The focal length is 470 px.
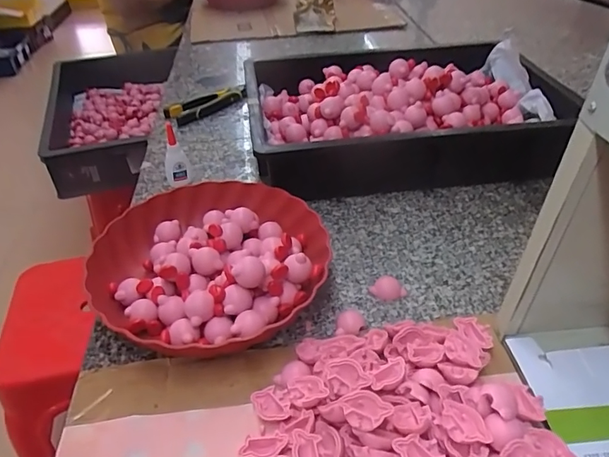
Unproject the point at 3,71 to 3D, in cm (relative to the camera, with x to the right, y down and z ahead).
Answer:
(-155.5, -81.3, 239.1)

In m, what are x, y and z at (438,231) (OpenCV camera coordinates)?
(0.159, 0.004, 0.564)

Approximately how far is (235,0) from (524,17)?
2.358 feet

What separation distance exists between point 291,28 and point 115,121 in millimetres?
513

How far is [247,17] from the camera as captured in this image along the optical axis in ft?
3.826

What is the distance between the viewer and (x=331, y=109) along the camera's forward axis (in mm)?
618

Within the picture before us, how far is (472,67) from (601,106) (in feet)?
1.737

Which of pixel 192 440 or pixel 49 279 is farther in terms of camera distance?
pixel 49 279

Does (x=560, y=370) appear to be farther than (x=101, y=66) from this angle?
No

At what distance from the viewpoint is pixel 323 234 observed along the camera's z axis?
0.491 metres

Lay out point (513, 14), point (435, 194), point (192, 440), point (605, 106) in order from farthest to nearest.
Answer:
1. point (513, 14)
2. point (435, 194)
3. point (192, 440)
4. point (605, 106)

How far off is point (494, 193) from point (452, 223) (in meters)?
0.090

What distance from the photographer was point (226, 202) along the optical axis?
550 millimetres

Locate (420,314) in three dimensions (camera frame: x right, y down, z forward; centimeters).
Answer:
(11.6, 8.6, 47.1)

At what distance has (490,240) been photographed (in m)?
0.552

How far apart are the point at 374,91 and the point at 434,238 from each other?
0.787 ft

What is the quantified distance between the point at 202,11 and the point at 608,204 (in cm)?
119.4

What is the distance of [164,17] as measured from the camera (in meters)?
1.432

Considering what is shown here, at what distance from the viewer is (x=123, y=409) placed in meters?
0.387

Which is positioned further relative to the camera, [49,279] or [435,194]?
[49,279]

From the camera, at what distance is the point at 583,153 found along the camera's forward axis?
1.005ft

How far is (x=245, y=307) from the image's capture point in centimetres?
42.4

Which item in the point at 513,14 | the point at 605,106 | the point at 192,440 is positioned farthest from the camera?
the point at 513,14
